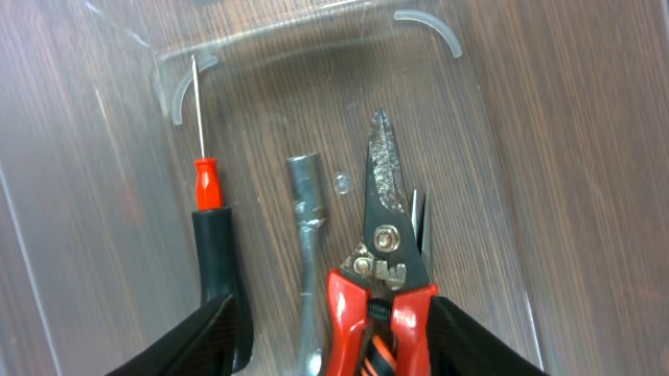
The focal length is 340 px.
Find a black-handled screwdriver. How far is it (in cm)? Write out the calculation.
Pixel: (212, 217)
Opposite edges: (192, 218), (230, 210)
Apparent size = sqrt((230 - 192)^2 + (218 - 210)^2) = 39 px
Physical size ≈ 1.7 cm
Depth = focal length * physical size / apparent size = 340 * 1.7 / 39 = 14.8 cm
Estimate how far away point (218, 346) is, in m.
0.080
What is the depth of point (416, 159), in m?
0.169
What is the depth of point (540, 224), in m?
0.174
